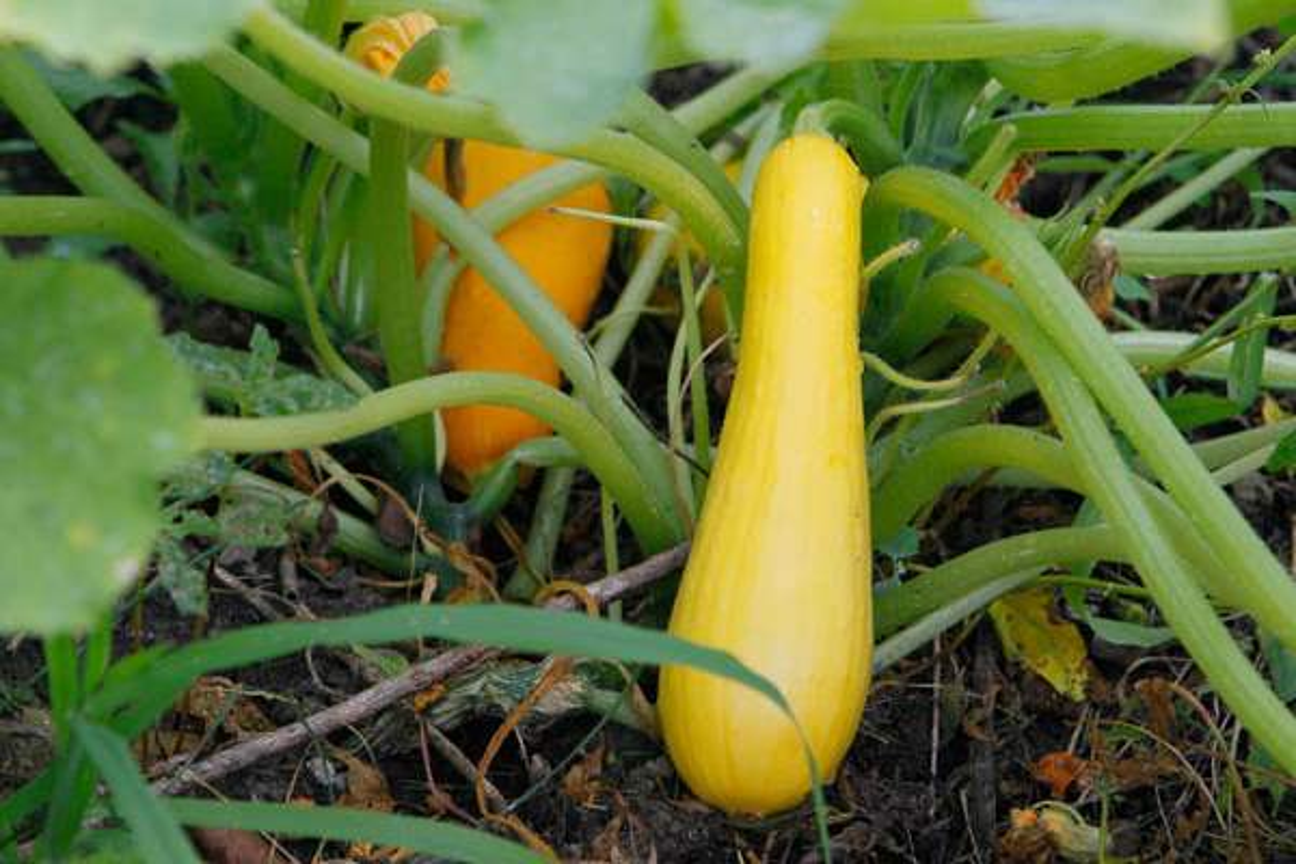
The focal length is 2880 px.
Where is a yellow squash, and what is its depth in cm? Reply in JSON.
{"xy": [783, 510], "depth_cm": 85.8}
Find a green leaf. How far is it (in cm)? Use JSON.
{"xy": [417, 625], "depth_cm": 76.5}
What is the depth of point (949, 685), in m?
0.95
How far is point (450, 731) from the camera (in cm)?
92.2
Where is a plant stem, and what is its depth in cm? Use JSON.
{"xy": [487, 264], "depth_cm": 95.7}
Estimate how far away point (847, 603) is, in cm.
85.6
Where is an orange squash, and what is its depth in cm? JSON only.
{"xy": [525, 243], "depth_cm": 102.9}
